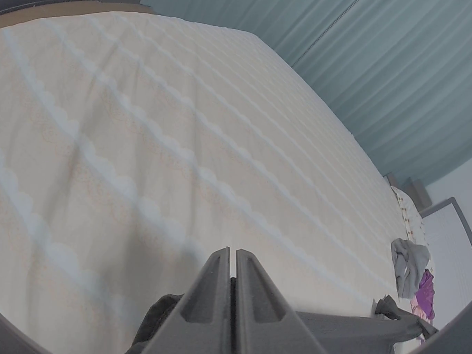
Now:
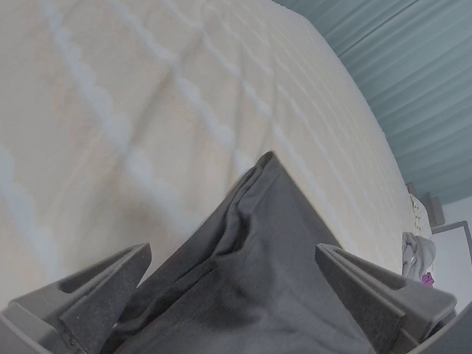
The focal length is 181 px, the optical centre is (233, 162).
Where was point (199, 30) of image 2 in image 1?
[78, 131]
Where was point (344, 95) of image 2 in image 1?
[303, 117]
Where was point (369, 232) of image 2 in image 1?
[348, 286]
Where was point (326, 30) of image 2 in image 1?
[276, 39]
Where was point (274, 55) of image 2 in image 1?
[198, 114]
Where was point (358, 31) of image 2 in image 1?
[309, 35]
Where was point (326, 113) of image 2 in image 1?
[278, 167]
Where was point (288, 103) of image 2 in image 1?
[218, 190]
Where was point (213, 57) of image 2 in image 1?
[95, 175]
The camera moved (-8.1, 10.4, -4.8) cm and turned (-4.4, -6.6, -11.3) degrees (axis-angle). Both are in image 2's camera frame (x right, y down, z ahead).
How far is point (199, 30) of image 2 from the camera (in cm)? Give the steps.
Same point in image 1: (78, 131)
Lens distortion: too large to triangulate
Depth by eye ≈ 20.3 cm
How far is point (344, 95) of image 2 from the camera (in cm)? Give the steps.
Same point in image 1: (303, 117)
Lens distortion: too large to triangulate
Depth by eye ≈ 54.5 cm
